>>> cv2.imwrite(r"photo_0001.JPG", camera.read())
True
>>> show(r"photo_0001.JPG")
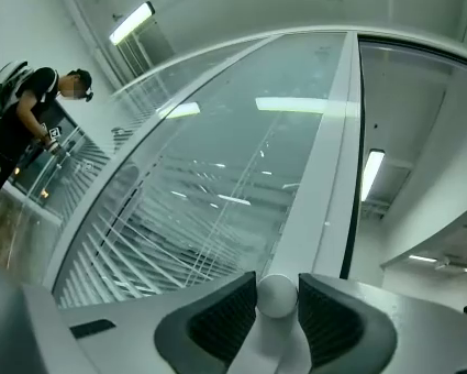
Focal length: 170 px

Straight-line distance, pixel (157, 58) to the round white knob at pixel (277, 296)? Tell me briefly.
Roughly 390.6cm.

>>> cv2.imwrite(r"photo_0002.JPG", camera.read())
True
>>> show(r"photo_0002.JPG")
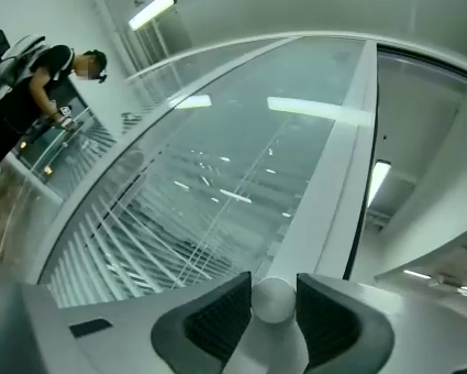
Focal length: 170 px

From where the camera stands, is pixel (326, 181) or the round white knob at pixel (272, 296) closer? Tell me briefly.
The round white knob at pixel (272, 296) is in front.

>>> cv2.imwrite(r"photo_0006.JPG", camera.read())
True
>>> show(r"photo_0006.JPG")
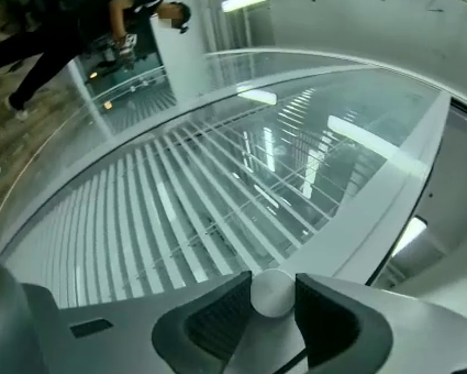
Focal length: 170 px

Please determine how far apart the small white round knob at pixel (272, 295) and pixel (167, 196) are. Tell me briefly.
It comes to 18.9cm.

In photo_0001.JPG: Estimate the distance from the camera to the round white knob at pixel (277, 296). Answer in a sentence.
The camera is 9.6cm from the round white knob at pixel (277, 296).

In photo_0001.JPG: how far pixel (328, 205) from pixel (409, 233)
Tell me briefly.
About 289.2cm apart.

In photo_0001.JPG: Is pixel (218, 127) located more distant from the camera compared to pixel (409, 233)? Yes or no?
no

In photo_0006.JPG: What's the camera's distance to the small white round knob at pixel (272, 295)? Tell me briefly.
Maybe 9.4cm.

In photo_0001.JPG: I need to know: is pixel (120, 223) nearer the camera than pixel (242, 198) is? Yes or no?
no

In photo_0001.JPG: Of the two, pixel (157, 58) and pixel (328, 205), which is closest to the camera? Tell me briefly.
Pixel (328, 205), it seems.

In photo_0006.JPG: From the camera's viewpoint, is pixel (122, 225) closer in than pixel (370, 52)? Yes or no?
yes

